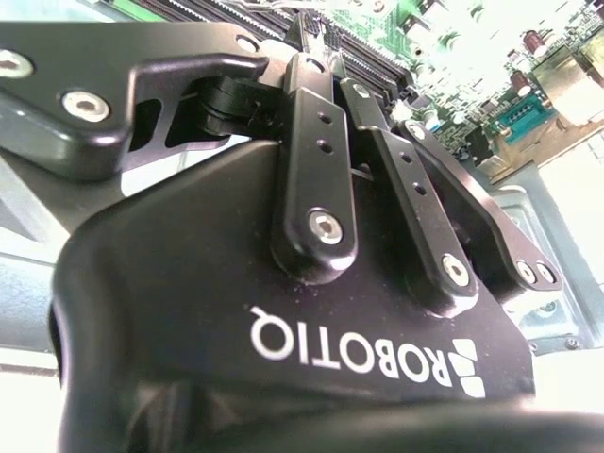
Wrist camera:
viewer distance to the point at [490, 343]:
9cm
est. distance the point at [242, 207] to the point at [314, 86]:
7cm
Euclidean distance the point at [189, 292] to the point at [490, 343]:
7cm
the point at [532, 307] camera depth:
12cm
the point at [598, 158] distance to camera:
18cm
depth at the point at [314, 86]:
13cm
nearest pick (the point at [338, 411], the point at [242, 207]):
the point at [338, 411]
